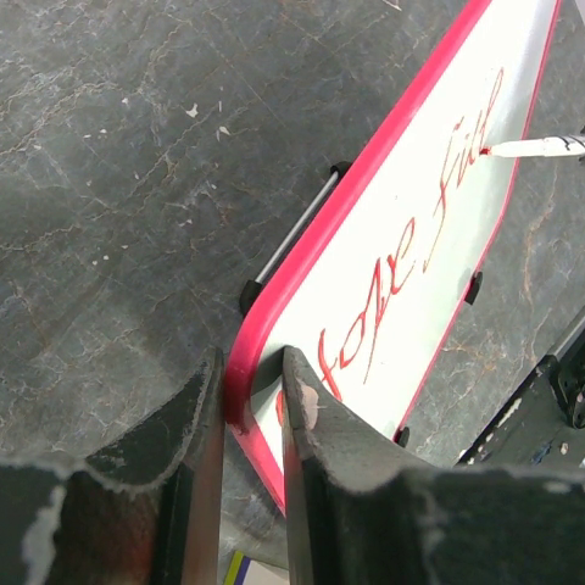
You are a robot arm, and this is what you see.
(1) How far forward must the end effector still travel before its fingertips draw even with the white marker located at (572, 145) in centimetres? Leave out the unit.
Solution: 15.1
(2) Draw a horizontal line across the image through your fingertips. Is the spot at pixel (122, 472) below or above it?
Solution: below
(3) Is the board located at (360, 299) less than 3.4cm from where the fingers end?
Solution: no
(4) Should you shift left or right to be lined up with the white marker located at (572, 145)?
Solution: right
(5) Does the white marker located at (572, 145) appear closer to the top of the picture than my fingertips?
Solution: yes
